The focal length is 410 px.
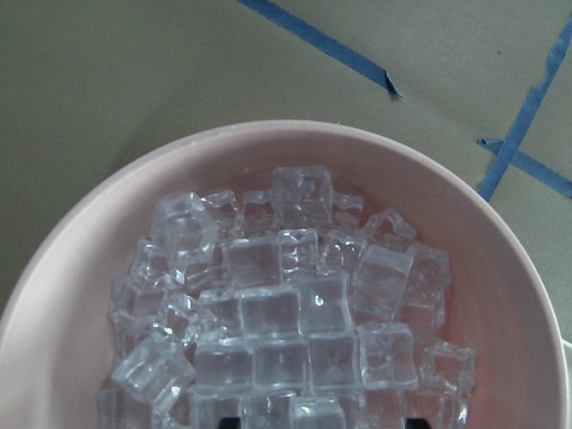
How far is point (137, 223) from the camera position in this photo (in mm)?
175

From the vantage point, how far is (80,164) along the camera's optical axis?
0.773ft

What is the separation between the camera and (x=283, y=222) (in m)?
0.192

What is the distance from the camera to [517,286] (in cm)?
15.8

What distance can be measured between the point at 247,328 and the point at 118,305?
0.196 ft

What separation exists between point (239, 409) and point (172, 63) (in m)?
0.189

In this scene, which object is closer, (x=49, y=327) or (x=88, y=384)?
(x=49, y=327)

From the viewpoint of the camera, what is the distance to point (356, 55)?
250mm

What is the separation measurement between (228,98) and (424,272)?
0.146 m

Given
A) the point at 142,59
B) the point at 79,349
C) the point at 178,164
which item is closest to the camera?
the point at 178,164

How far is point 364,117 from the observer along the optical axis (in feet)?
0.818

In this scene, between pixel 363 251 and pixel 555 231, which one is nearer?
pixel 363 251

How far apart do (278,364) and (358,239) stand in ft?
0.215

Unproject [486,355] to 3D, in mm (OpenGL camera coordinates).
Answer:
(88, -63, -182)

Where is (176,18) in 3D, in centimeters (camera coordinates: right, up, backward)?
(-6.5, 11.4, -24.2)

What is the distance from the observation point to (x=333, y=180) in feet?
0.621

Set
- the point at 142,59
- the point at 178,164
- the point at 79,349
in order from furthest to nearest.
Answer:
the point at 142,59
the point at 79,349
the point at 178,164

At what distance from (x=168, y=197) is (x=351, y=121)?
12.6 centimetres

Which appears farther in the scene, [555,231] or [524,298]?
[555,231]

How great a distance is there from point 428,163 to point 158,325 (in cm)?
13.3

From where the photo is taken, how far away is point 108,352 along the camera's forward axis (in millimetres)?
192

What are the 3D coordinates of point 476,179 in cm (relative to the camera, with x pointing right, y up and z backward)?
(11.7, 2.1, -25.4)

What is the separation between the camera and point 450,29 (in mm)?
255
